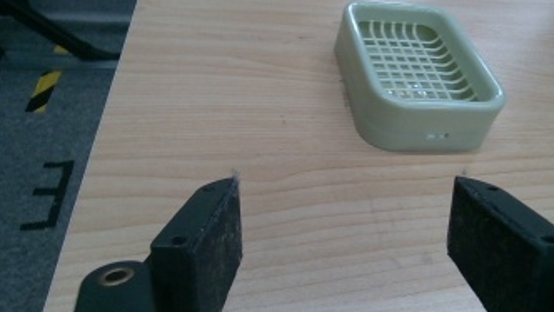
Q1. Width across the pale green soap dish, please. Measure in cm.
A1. 9.6 centimetres or so.

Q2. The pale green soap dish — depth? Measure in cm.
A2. The pale green soap dish sits about 24.6 centimetres away.

